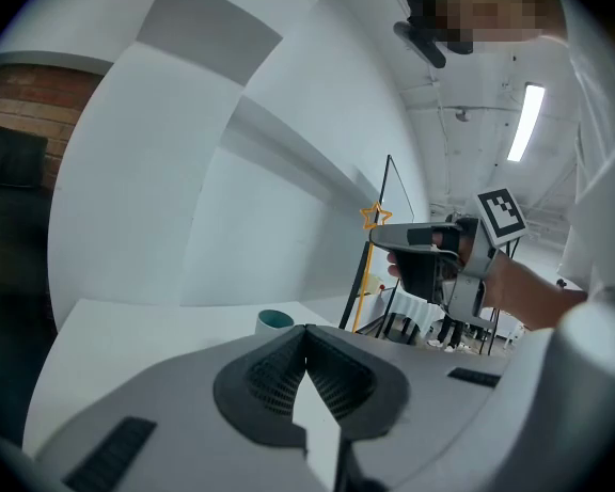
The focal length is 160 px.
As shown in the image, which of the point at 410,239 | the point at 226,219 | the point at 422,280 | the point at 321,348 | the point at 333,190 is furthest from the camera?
the point at 333,190

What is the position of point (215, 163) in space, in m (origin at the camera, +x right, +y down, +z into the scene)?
(-0.350, -0.317, 0.528)

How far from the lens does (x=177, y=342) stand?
0.264m

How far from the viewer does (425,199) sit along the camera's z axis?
3097 mm

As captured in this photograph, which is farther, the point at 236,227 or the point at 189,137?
the point at 236,227

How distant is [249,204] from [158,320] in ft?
1.774

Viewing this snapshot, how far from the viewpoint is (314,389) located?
10.77 inches

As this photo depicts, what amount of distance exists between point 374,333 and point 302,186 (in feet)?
6.920

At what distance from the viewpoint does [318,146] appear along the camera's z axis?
67.7cm

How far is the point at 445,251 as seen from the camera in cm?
15.0

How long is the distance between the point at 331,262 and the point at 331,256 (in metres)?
0.044

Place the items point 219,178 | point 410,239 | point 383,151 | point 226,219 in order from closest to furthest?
1. point 410,239
2. point 219,178
3. point 226,219
4. point 383,151

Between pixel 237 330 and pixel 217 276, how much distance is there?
316mm

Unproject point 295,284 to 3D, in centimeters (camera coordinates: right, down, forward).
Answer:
(-7.5, 23.6, 97.1)

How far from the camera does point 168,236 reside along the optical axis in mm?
342

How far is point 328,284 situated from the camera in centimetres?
122.4

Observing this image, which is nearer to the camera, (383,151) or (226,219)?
(226,219)

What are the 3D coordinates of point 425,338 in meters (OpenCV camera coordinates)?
(2.039, 1.581, 2.203)

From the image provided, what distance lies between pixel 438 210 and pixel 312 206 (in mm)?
4799

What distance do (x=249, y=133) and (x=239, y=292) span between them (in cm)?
72.2

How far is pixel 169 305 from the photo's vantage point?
0.364 m

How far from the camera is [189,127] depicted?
313 millimetres
